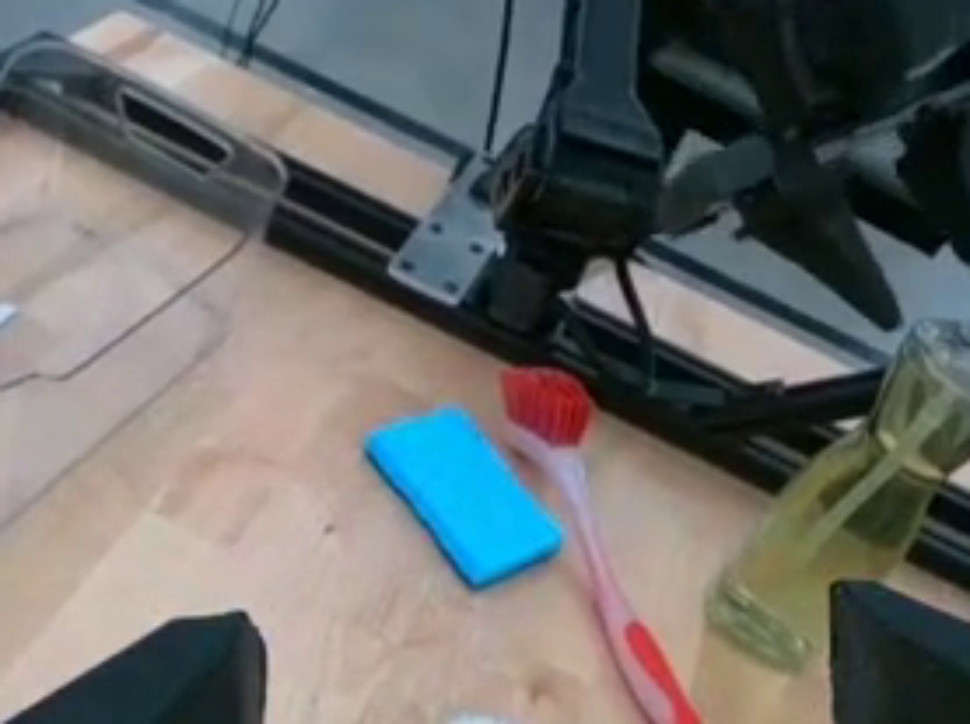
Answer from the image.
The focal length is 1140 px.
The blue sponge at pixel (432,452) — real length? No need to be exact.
~107 mm
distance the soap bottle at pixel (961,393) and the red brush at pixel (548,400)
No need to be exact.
~227 mm
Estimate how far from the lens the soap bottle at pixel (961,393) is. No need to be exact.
~487 mm
